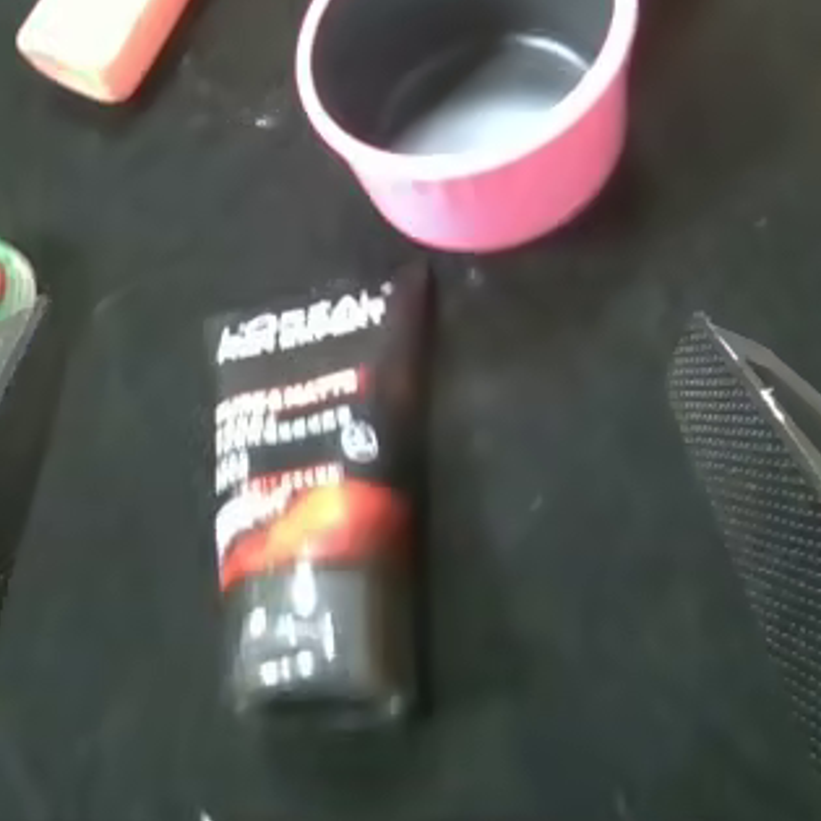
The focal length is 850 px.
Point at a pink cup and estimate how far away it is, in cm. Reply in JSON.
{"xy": [473, 11], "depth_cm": 27.0}
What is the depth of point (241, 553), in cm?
21.2
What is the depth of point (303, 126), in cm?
29.7
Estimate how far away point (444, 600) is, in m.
0.231
